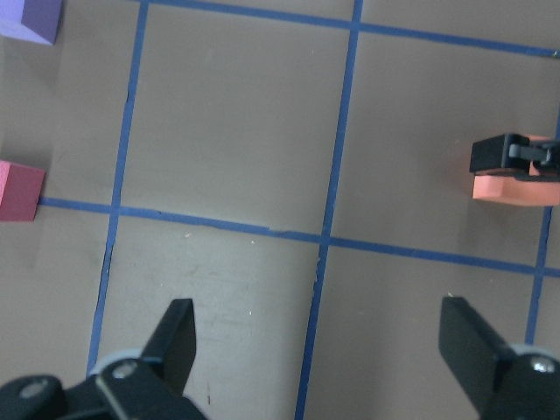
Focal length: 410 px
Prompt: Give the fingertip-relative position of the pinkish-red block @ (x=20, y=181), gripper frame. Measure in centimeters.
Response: 29.7 centimetres left, 1.1 centimetres up and 27.0 centimetres forward

